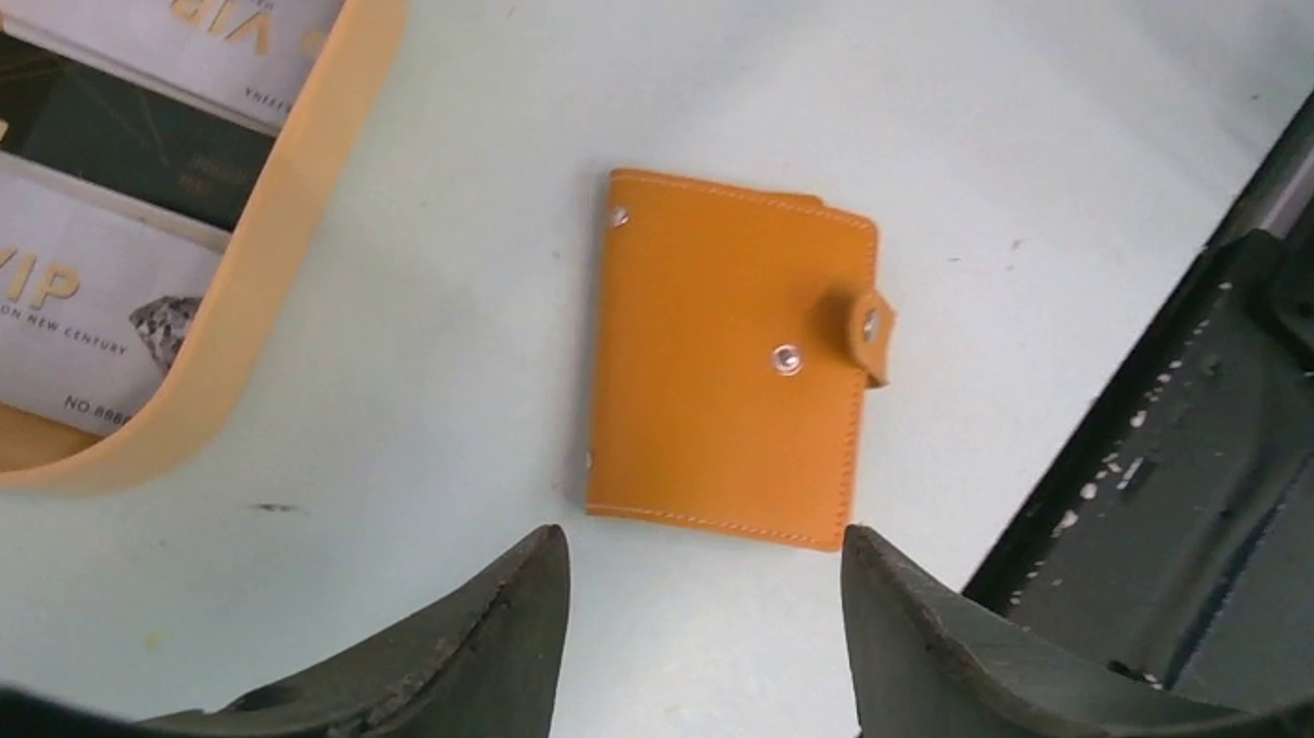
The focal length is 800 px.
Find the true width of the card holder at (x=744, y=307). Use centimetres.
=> Roughly 8.7 cm.
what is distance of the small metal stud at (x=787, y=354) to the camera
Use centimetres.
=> Roughly 23.0 cm.
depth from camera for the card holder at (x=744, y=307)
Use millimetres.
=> Roughly 231 mm.
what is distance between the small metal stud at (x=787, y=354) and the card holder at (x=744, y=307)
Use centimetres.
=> Roughly 1.8 cm.
